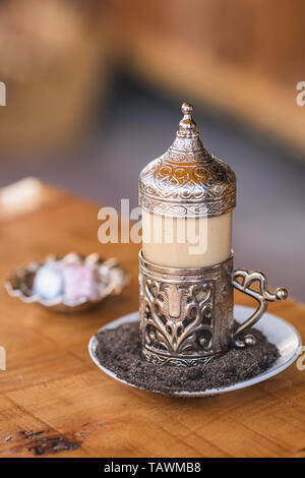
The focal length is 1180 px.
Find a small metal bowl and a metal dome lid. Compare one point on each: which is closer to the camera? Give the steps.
Small metal bowl: pixel (60, 303), depth ≈ 79.1 cm
Metal dome lid: pixel (187, 178), depth ≈ 67.2 cm
Comparison: 67.2 < 79.1
Closer: metal dome lid
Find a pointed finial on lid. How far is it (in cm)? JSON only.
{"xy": [187, 122], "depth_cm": 68.2}
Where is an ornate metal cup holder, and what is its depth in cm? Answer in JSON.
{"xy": [196, 310], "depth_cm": 69.0}
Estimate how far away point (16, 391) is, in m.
0.716
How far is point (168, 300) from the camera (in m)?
0.691
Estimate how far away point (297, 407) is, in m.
0.689
